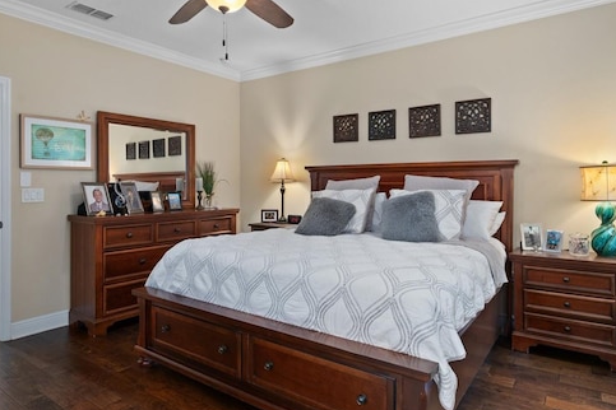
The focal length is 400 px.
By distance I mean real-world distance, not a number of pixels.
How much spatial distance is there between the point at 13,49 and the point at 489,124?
13.7ft

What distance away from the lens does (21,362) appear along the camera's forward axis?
111 inches

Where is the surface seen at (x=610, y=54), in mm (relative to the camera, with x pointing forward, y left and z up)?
(3158, -2350, 1183)

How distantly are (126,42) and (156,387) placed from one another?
3.28m

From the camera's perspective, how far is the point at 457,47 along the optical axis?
3.81 meters

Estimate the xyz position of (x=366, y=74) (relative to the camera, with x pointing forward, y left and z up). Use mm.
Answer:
(4374, -639, 1443)

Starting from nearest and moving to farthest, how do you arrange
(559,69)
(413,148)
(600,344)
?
(600,344)
(559,69)
(413,148)

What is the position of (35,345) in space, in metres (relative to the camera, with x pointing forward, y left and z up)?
(3.13, 2.15, -1.10)

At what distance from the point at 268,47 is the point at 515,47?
2.44 m

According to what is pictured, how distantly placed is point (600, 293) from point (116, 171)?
163 inches

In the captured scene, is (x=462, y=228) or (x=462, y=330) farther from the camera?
(x=462, y=228)

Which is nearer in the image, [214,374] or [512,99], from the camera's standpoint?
[214,374]

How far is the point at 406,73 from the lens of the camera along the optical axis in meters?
4.12

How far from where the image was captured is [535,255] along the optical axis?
3.07 meters

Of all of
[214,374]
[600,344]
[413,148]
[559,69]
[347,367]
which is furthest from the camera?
[413,148]

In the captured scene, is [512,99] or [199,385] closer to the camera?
[199,385]

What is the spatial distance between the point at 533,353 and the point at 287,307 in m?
2.12

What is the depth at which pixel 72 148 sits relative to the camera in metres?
3.60

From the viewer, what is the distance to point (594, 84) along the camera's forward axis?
3222 millimetres

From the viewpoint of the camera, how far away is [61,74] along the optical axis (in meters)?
3.52

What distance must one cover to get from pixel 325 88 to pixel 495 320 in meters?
3.01

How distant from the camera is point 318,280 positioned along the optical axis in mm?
2038

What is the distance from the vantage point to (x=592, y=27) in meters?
3.21
